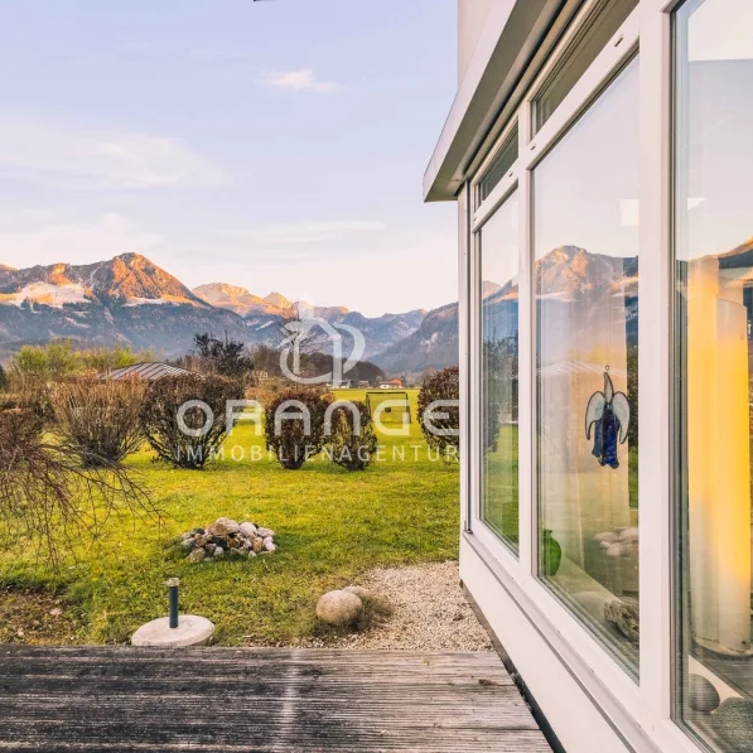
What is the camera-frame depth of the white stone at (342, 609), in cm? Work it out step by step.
Opposite edges: (315, 607), (363, 607)
True size across the line of sight ≈ 33.7 cm
Size in pixels = 363 - 315 = 48 px
Focal length ≈ 590 px
Depth = focal length · true size / size in pixels = 590 · 33.7 / 48 = 414.2 cm
